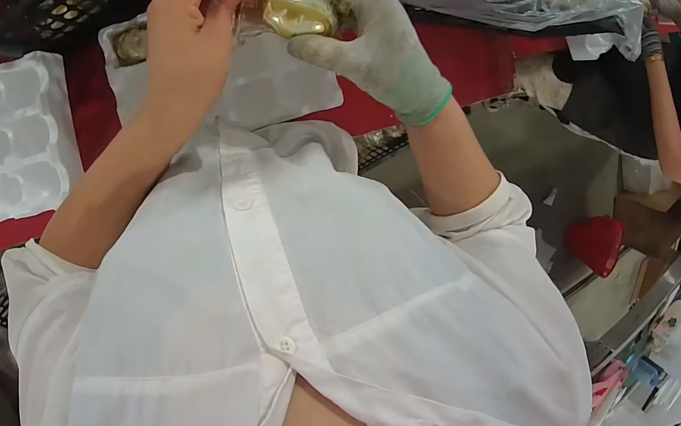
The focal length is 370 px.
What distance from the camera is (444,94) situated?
272mm

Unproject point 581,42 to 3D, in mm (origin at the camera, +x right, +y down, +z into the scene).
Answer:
(545, -352, 628)

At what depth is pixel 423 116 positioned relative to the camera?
0.28 meters

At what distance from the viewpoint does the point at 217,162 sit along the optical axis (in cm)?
29.2

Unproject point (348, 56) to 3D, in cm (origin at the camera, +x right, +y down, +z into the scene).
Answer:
(0.7, -10.8, 24.2)

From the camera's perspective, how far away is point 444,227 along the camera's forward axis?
371 millimetres

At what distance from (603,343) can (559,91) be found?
3.628 feet

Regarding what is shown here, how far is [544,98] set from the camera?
737 millimetres

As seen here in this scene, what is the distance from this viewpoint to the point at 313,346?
18.7 cm

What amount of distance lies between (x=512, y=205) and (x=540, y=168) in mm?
1599

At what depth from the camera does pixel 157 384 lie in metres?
0.16

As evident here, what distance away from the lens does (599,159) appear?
188.8 cm

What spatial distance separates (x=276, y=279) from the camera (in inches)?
7.90

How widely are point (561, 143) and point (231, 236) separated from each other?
1.95 m

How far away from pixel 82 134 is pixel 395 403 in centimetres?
59.1

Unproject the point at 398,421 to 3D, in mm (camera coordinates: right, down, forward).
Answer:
(30, 103, 161)
